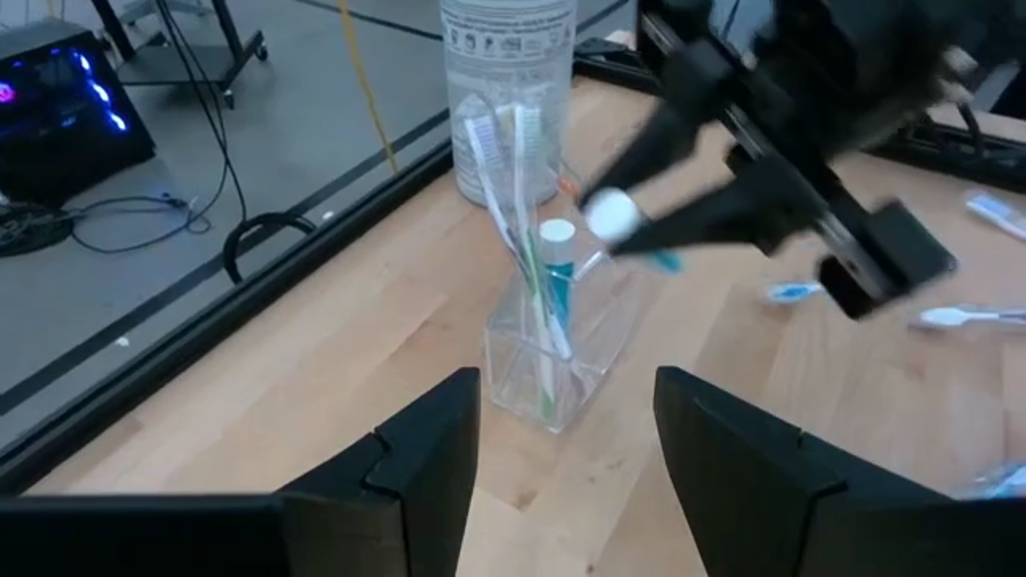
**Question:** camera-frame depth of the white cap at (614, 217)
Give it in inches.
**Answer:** Approx. 9 inches.

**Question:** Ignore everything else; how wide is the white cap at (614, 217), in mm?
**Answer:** Approx. 21 millimeters.

